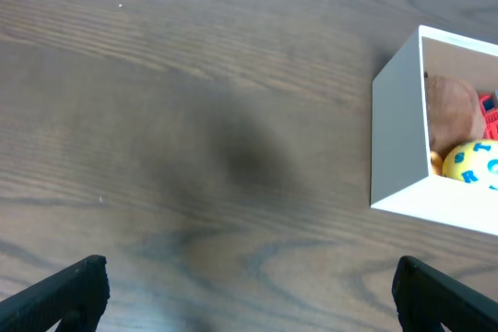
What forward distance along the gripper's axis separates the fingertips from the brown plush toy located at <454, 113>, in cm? Around 23.4 centimeters
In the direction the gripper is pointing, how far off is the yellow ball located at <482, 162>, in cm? Around 17.8 centimeters
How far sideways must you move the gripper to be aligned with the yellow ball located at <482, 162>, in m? Right: 0.219 meters
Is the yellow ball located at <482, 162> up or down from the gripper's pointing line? Down
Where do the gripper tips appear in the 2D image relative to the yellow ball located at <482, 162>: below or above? Below
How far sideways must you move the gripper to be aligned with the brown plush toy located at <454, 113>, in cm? Right: 21.7 centimeters
